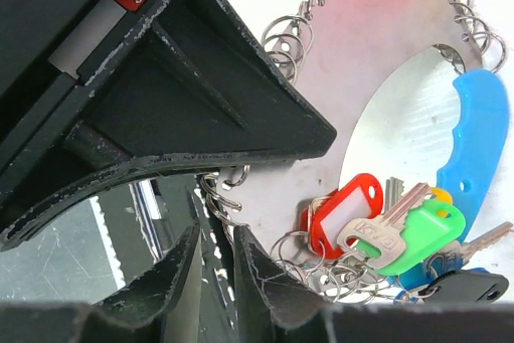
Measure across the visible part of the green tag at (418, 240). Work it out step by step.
Real span ≈ 1.5 cm
Endpoints: (405, 221), (428, 255)
Span in pixels = √((428 − 405)² + (255 − 221)²) = 41 px
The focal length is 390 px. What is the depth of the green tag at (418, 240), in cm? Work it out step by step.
Distance from the camera = focal length × real span ÷ span in pixels = 390 × 1.5 ÷ 41 = 14.3 cm
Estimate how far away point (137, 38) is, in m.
0.111
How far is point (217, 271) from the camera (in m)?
0.309
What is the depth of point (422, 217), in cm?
15.1
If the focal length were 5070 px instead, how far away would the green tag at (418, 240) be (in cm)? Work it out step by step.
Distance from the camera = focal length × real span ÷ span in pixels = 5070 × 1.5 ÷ 41 = 185.5 cm
